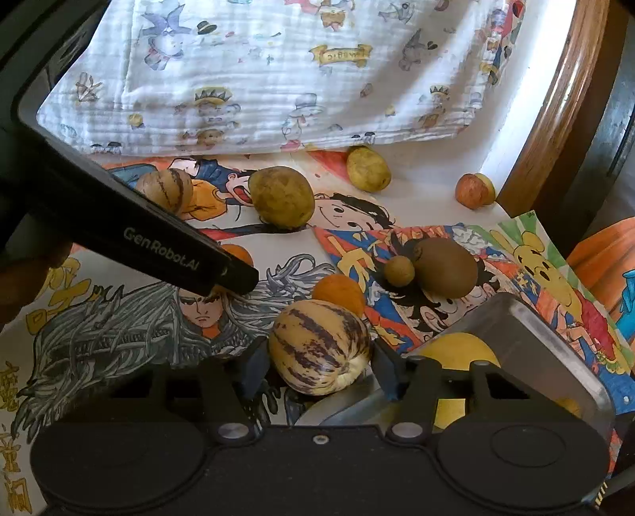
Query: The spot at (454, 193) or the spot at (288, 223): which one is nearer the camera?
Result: the spot at (288, 223)
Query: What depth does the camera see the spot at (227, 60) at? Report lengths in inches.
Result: 8.5 inches
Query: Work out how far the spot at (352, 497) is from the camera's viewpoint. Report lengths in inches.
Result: 1.5 inches
